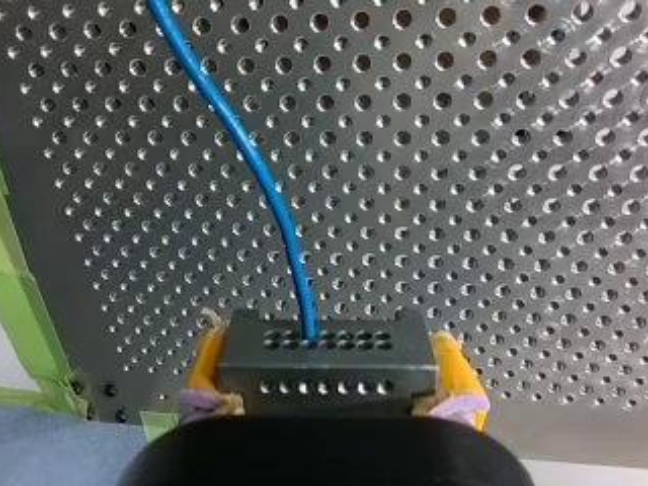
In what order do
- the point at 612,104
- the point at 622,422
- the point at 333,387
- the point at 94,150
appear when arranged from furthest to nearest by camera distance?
the point at 622,422 > the point at 94,150 > the point at 612,104 > the point at 333,387

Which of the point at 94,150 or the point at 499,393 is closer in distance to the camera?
the point at 94,150

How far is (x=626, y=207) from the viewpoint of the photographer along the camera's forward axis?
0.331 meters

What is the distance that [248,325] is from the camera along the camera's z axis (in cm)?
12.3

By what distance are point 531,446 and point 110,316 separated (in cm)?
32.1

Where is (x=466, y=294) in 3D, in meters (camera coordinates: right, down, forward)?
(0.089, 0.032, 0.378)

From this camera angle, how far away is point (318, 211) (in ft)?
1.182

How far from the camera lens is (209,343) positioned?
0.125 m

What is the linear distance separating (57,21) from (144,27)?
48mm

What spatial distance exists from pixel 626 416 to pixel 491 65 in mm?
264

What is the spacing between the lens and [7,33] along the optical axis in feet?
1.079

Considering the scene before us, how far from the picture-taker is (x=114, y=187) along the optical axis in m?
0.374

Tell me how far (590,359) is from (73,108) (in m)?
0.349

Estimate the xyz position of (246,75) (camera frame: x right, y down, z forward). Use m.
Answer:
(-0.041, -0.087, 0.321)

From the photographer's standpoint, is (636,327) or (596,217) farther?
(636,327)

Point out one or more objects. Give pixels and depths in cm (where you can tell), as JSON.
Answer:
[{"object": "blue cable", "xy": [262, 173]}, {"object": "dark grey connector", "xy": [325, 371], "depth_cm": 11.3}]

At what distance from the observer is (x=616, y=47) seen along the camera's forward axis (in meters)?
0.285

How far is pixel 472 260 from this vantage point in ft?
1.202
